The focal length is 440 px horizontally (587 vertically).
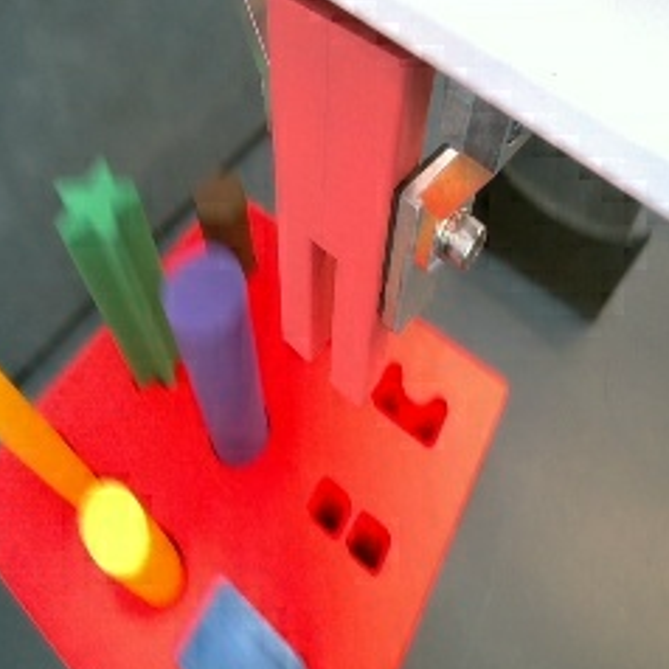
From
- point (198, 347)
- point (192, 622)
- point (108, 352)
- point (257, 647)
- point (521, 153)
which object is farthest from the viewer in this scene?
point (521, 153)

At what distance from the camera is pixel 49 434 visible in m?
0.197

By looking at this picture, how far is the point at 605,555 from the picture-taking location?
28.2cm

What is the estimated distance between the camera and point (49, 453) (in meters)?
0.197

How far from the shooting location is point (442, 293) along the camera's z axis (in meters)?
0.368

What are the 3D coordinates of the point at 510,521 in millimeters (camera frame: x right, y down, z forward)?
(115, 92, 289)

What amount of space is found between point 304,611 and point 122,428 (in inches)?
5.22

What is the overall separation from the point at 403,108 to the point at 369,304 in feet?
0.160

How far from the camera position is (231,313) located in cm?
16.9

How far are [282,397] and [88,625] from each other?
13.2 centimetres

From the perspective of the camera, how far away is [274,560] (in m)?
0.227

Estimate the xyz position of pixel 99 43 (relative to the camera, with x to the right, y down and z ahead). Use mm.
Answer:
(-187, -174, 345)

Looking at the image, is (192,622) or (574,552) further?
(574,552)

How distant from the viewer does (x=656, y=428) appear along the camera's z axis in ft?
1.056

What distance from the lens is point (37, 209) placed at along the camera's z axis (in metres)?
0.320

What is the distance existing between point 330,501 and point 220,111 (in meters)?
0.296

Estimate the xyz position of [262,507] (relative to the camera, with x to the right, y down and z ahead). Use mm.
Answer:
(-39, 71, 239)

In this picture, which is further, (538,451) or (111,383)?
(538,451)

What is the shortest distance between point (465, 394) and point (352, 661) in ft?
0.428

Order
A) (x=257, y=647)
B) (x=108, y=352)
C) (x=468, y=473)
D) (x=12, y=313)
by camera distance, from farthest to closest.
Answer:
1. (x=12, y=313)
2. (x=108, y=352)
3. (x=468, y=473)
4. (x=257, y=647)

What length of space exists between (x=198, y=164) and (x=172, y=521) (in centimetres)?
25.7

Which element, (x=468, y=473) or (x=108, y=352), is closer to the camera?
(x=468, y=473)

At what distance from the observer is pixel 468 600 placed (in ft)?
0.879
